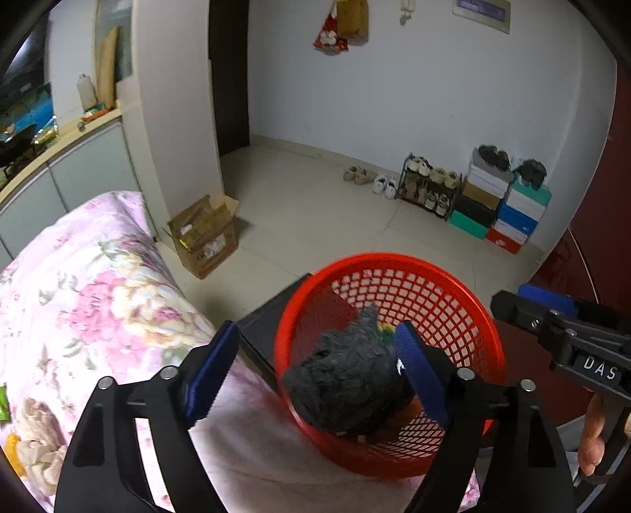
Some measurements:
Operator: I'd like the distance from the camera to the surface at (x=284, y=64). Report lengths in centimeters.
Robot: Around 149.8 cm
Operator: which is deeper the surface at (x=348, y=446) or the surface at (x=266, y=232)
Robot: The surface at (x=266, y=232)
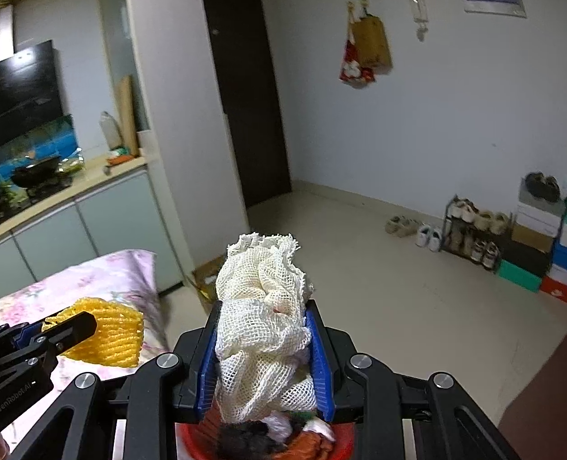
Operator: I'd like the distance from the camera to the surface at (x=346, y=49). Report lengths in centimeters.
Robot: Around 156.4 cm
Operator: which is deeper the surface at (x=291, y=116) or the surface at (x=395, y=35)
Robot: The surface at (x=291, y=116)
